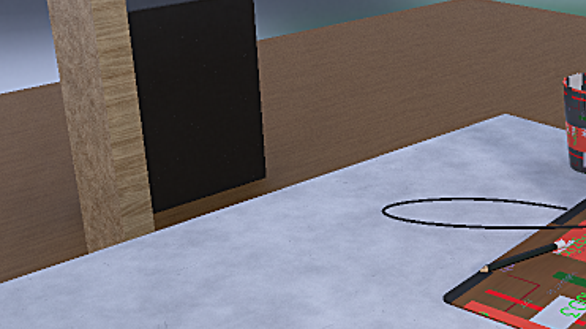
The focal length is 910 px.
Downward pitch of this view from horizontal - 21 degrees
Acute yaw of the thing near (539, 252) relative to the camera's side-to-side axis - 28 degrees
